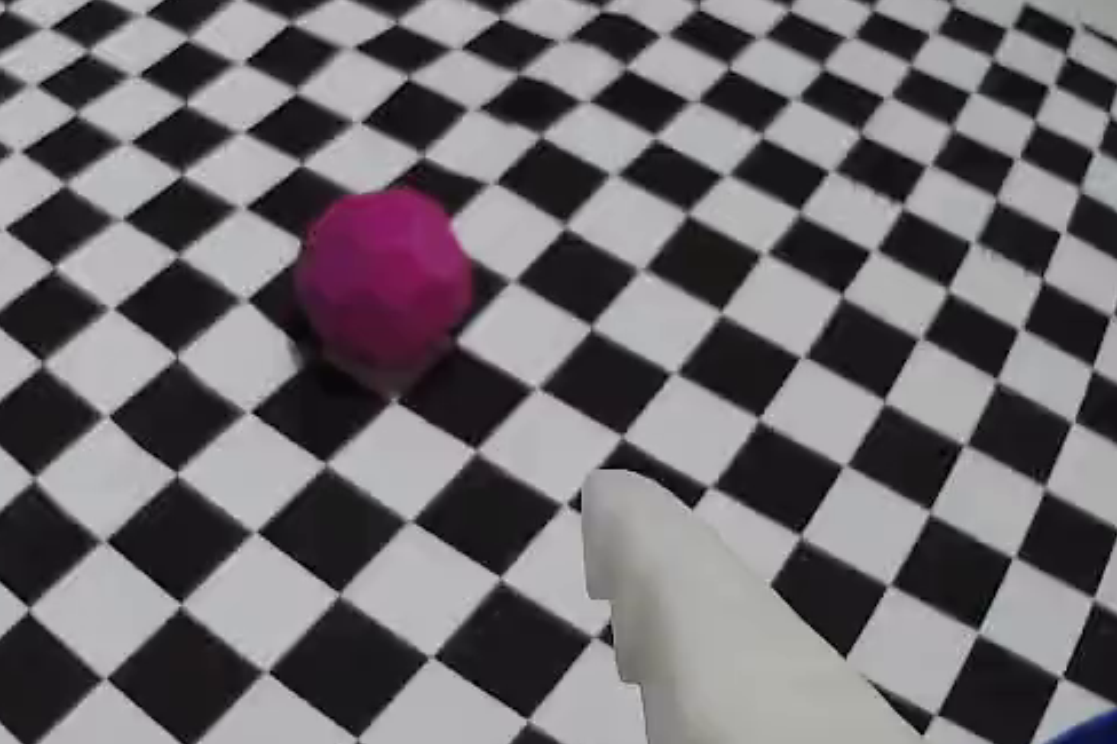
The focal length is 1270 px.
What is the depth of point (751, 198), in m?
0.29
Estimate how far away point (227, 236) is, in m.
0.27
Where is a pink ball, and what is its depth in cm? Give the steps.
Pixel: (381, 268)
Edges: (345, 197), (422, 361)
Apparent span = √((422 − 345)² + (361 − 197)²) = 181 px
Actual span ≈ 3.4 cm
Distance = focal length × actual span ÷ apparent span = 1270 × 3.4 ÷ 181 = 23.9 cm
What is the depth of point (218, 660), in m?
0.20
